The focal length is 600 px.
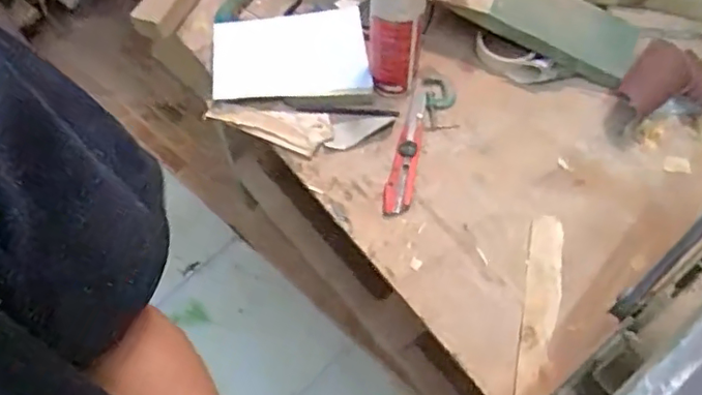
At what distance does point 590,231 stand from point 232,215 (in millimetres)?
957

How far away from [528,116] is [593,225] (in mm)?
176

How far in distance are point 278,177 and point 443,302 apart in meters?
0.663

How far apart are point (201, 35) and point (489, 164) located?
462 mm

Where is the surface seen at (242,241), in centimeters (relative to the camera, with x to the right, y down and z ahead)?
(-27.0, 11.0, 150.3)

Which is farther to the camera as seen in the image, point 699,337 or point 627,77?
point 627,77

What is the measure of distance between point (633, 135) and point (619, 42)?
129mm

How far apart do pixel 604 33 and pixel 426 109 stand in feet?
0.881

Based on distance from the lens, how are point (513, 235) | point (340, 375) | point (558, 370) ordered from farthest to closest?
point (340, 375) > point (513, 235) > point (558, 370)

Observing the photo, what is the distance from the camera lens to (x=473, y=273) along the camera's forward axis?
697 mm

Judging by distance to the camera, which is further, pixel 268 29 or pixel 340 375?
pixel 340 375

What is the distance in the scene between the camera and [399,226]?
0.722 meters

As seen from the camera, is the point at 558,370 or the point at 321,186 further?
the point at 321,186

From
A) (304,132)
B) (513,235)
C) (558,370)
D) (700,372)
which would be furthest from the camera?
(304,132)

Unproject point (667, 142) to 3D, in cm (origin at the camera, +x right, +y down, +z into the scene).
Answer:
(40.4, -7.1, 76.9)

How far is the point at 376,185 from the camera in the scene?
2.478 ft

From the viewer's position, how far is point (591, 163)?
763 mm

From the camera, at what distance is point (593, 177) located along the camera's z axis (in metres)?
0.749

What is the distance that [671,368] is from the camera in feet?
1.191

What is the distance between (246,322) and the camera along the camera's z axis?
4.697 feet

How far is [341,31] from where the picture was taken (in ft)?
2.760

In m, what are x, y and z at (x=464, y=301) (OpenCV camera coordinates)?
(0.127, 0.117, 0.676)

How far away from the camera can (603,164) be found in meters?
0.761
